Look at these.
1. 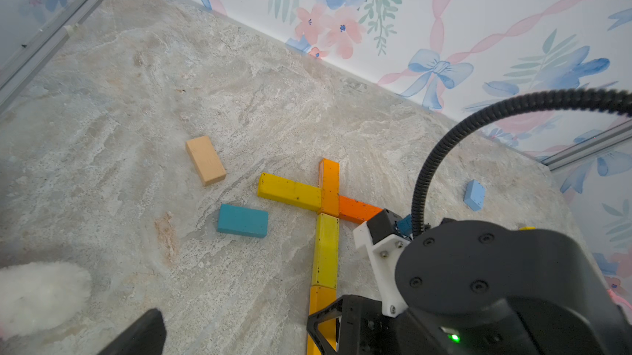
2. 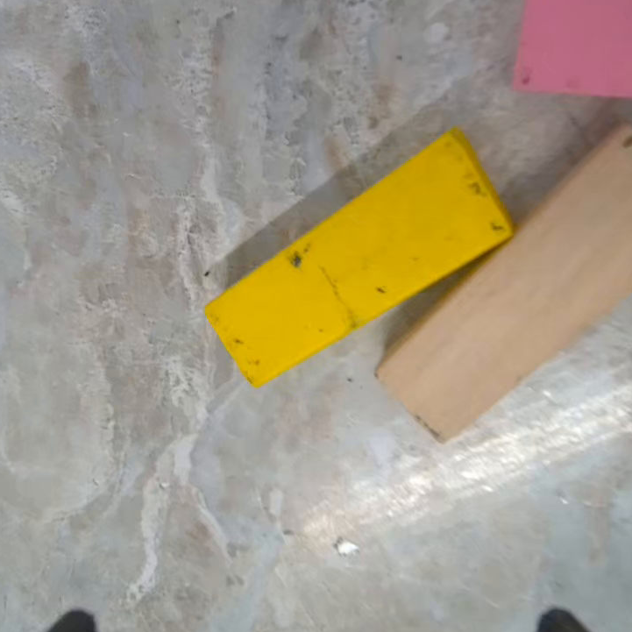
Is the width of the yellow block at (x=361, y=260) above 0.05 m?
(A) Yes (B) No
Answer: B
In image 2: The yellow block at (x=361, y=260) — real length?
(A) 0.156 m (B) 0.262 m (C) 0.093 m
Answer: C
